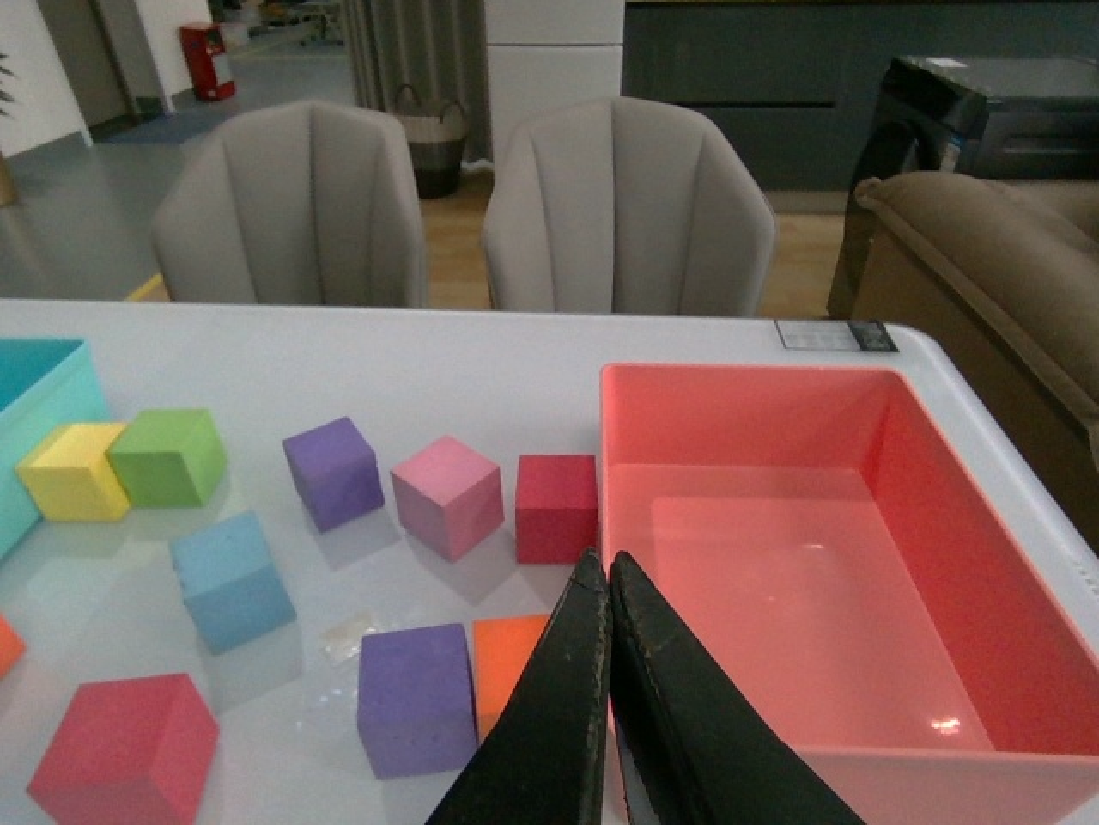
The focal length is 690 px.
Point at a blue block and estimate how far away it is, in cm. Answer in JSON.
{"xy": [234, 593], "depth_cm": 45.1}
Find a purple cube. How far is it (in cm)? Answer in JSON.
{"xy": [418, 729], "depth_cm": 37.0}
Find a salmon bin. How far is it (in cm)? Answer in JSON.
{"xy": [799, 507], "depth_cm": 57.7}
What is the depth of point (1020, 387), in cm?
105.8
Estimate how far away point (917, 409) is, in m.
0.52
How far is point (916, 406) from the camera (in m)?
0.52
